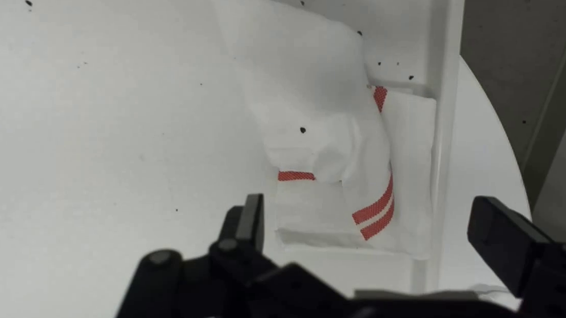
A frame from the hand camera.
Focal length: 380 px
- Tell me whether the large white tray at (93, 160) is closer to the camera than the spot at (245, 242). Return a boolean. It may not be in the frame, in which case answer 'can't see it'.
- false
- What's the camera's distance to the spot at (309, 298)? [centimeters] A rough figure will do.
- about 9 cm
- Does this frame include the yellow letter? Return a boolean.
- false
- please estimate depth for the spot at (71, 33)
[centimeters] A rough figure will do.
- about 30 cm
